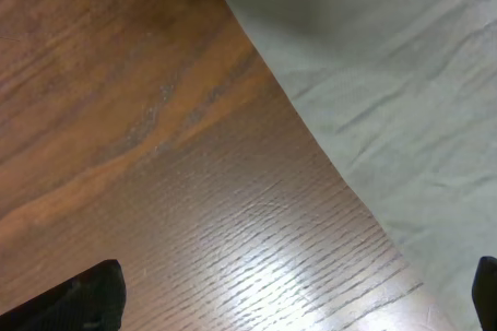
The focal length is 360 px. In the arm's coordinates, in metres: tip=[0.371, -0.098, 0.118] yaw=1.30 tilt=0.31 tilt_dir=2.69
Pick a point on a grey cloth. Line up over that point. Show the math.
Grey cloth: at (460, 70)
Spot straight below the gripper: (285, 190)
Gap right in the picture ≈ 0.094 m
Gap up in the picture ≈ 0.071 m
Picture right, in the arm's axes = (cos(yaw), sin(yaw)) = (cos(1.30), sin(1.30)) = (0.267, 0.964)
Picture up, in the arm's axes = (-sin(yaw), cos(yaw)) = (-0.964, 0.267)
Move = gap right × picture right + gap up × picture up = 0.094 × (0.267, 0.964) + 0.071 × (-0.964, 0.267) = (-0.043, 0.110) m
New position = tip + move = (0.371, -0.098) + (-0.043, 0.110) = (0.328, 0.012) m
Length of the move = √((-0.043)² + 0.110²) = 0.118 m
Lined up to begin with (within 0.02 m)? 0.118 ≥ 0.02, so no
